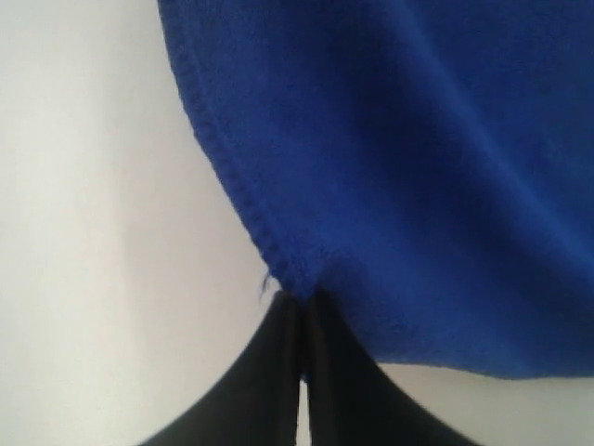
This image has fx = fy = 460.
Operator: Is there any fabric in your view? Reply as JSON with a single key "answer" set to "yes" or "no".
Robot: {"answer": "yes"}
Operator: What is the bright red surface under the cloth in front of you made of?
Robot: The surface under the cloth isn't bright red; it's a pale, whitish colour, and I can't tell what it's made of.
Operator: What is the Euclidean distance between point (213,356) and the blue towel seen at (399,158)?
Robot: Measured in 3D, the distance from point (213,356) to the blue towel seen at (399,158) is 101mm.
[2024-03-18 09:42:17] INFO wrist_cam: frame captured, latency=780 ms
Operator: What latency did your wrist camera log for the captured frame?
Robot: The logged latency was 780 ms.
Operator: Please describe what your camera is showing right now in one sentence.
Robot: A dark blue cloth with a stitched edge lies on a pale, plain surface, with dark gripper fingers at the bottom of the view near the cloth's corner.
